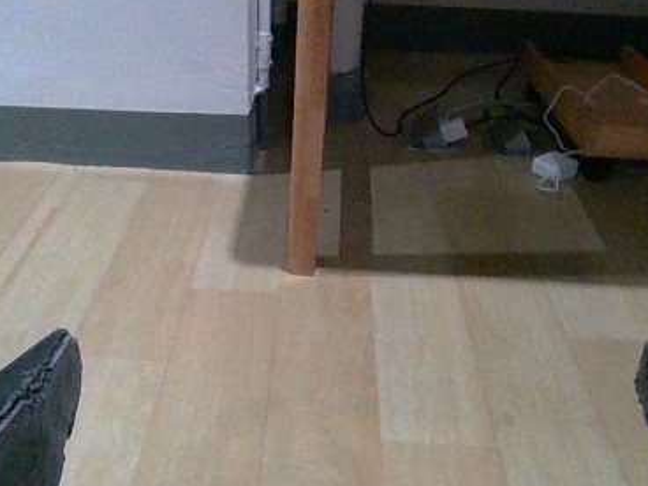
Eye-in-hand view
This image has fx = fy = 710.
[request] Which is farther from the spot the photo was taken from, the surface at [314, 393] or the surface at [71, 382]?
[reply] the surface at [314, 393]
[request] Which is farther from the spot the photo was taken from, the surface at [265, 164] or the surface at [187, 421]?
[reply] the surface at [265, 164]
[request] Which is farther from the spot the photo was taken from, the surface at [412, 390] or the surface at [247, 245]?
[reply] the surface at [247, 245]
